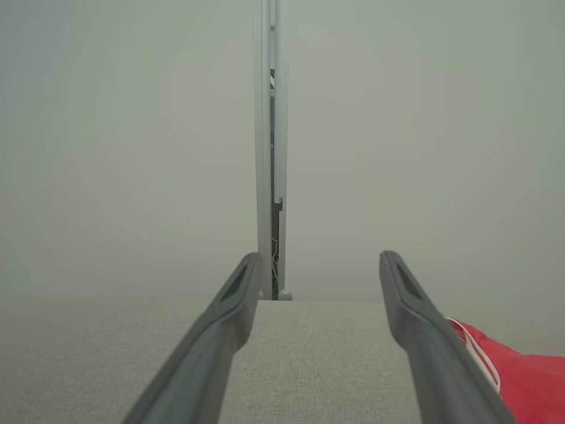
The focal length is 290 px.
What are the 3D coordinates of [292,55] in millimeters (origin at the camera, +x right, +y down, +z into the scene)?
(25, -358, 665)

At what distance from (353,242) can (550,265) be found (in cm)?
52.0

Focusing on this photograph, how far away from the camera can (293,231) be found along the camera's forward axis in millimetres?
765

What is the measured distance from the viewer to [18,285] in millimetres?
897

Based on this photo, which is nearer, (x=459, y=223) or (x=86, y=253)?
(x=459, y=223)

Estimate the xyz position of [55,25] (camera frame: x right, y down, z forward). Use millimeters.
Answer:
(-528, -435, 708)

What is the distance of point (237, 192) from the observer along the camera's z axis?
0.751m

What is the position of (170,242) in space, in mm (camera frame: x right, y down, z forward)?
(-290, 81, 805)

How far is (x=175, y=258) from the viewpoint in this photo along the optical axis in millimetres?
815

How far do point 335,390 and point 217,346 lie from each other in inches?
11.11

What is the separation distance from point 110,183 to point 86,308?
0.394 m

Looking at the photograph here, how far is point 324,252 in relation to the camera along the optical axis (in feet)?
2.509

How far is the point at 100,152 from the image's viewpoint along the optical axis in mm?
770

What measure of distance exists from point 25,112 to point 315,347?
892 millimetres

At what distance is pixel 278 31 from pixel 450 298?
79.5 centimetres

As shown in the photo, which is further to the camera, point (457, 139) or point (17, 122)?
point (17, 122)

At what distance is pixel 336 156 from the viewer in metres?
0.702

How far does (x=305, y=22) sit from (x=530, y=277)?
849 millimetres

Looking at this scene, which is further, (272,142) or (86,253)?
(86,253)

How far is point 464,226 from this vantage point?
0.687 m

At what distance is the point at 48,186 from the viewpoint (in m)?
0.810
